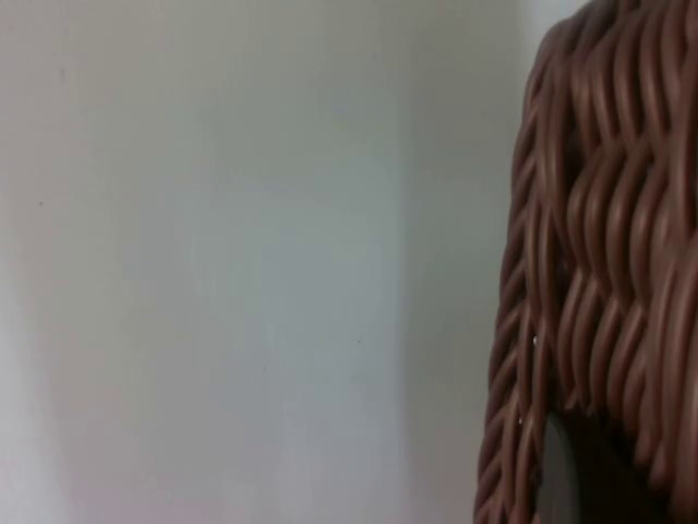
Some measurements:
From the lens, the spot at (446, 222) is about 0.294 meters away.
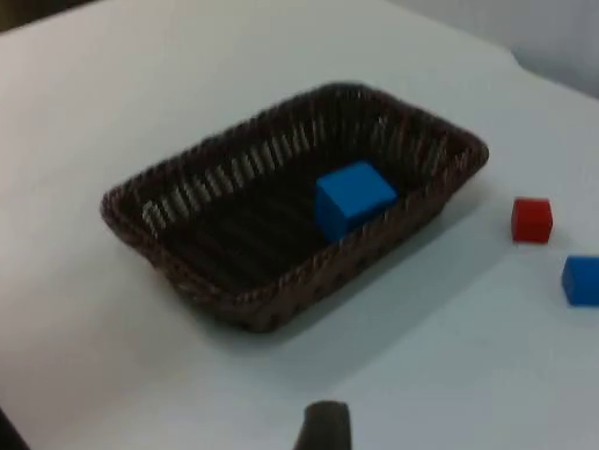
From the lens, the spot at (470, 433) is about 0.467 meters away.
